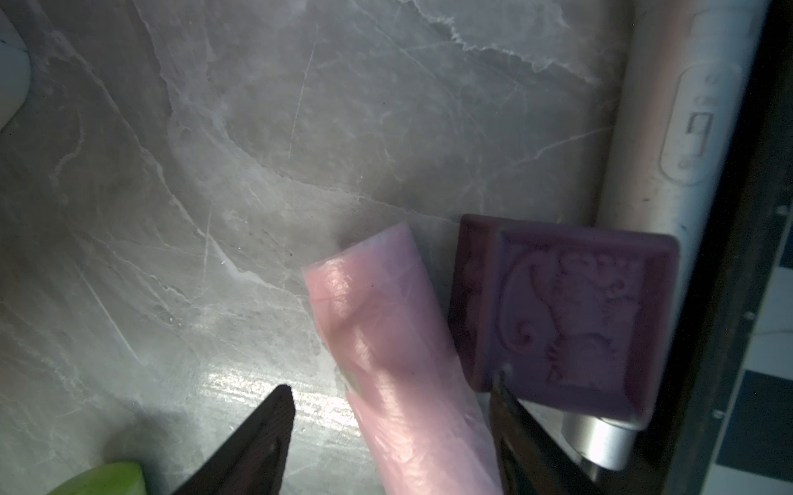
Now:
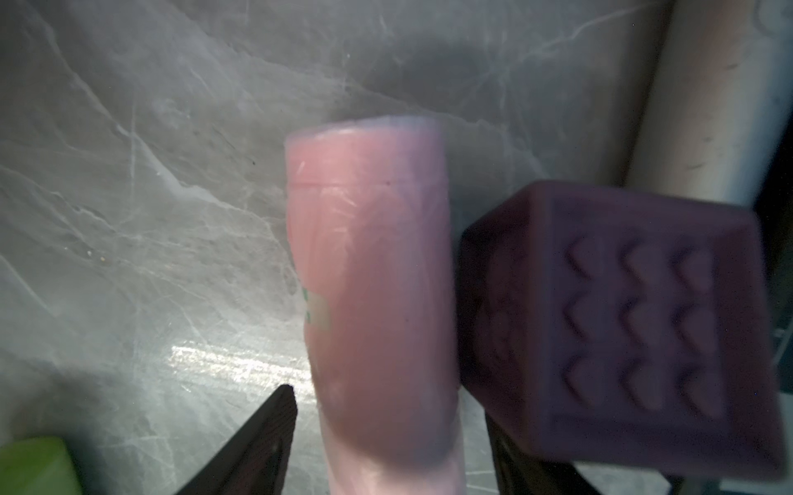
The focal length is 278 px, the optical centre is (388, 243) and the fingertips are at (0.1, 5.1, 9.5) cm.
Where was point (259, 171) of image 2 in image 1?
[294, 260]
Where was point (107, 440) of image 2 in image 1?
[171, 467]
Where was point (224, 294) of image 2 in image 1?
[265, 353]
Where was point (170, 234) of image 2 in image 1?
[228, 307]
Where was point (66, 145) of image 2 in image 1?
[163, 243]
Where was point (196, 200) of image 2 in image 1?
[248, 281]
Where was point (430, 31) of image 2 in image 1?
[422, 157]
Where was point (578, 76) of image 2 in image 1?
[543, 186]
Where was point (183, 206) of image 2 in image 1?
[239, 286]
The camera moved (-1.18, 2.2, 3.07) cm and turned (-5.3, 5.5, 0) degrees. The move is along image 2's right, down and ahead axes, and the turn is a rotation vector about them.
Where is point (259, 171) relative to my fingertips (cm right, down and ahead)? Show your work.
In image 1: (294, 260)
Lens distortion: small, but non-square pixels can throw off triangulation
Depth by eye ≈ 11.1 cm
Right of the camera ≈ -5.2 cm
Down from the camera ≈ -2.7 cm
Offset = (right, down, depth) - fingertips = (-5.2, -2.7, 11.1) - (0.1, 5.1, 9.5) = (-5.3, -7.8, 1.6) cm
Would the fingertips close on that exact spot? no
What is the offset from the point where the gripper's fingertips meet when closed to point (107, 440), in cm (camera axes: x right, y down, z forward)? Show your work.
In image 1: (171, 467)
Lens distortion: small
Without the rotation = (171, 467) rotated by (5.3, -5.5, 0) degrees = (142, 443)
Shift in x = 142 - 107 = 35 px
Pixels from centre = 142 - 388 = -246 px
Depth = (focal length · move right - pixels from centre · move ahead) / shift = (278 · (-1.18) - (-246) · 3.07) / 35 = (-328.04 - (-755.22)) / 35 = 427.18 / 35 = 12.2 cm
Right of the camera ≈ -12.4 cm
Down from the camera ≈ 8.1 cm
Offset = (right, down, depth) - fingertips = (-12.4, 8.1, 12.2) - (0.1, 5.1, 9.5) = (-12.5, 3.0, 2.7) cm
Would the fingertips close on that exact spot? no
